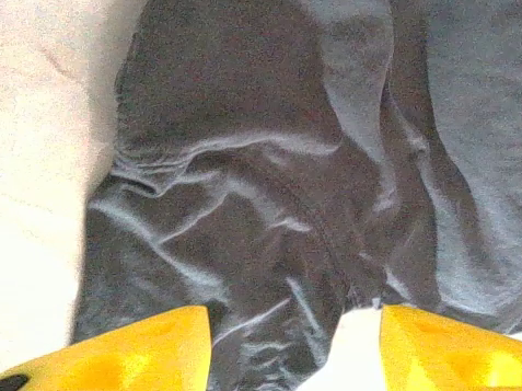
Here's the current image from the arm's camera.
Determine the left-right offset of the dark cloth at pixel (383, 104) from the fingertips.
Laterally, the dark cloth at pixel (383, 104) lies away from the gripper tips by 5.5 cm to the right.
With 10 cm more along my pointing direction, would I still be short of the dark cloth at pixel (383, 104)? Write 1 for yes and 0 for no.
1
